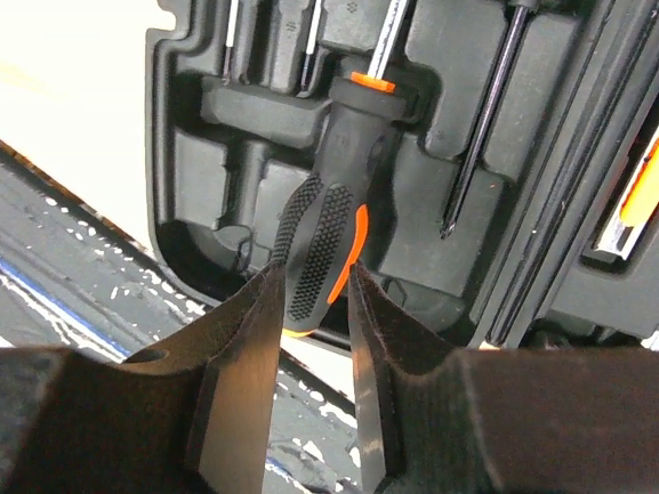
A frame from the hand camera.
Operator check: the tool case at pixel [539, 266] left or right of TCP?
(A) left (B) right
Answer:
(B) right
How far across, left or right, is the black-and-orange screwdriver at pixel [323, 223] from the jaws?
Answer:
right: 0.003m
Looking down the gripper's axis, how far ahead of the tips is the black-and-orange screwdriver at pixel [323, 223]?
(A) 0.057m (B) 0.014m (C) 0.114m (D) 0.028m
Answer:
(B) 0.014m
